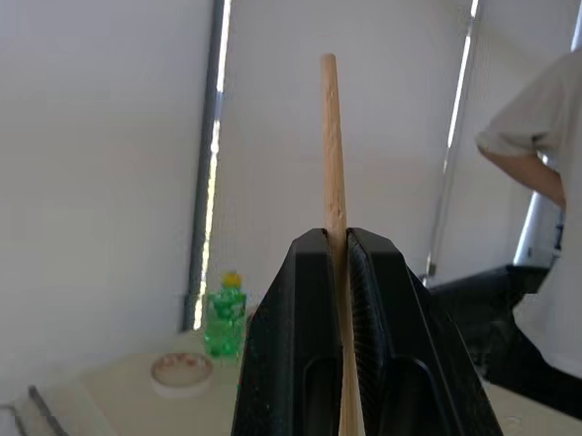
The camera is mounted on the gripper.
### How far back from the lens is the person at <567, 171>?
Approx. 30.2 inches.

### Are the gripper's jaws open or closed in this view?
The jaws are closed on a thin wooden stick.

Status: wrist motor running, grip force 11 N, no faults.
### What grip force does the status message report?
11 N

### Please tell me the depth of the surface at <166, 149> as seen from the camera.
Approx. 32.6 inches.

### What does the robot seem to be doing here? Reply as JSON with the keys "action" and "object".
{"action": "holding upright", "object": "wooden stick"}

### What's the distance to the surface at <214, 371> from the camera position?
Approx. 24.7 inches.

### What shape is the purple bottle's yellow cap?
The bottle is green, not purple.

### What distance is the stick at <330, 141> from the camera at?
Approx. 4.3 inches.

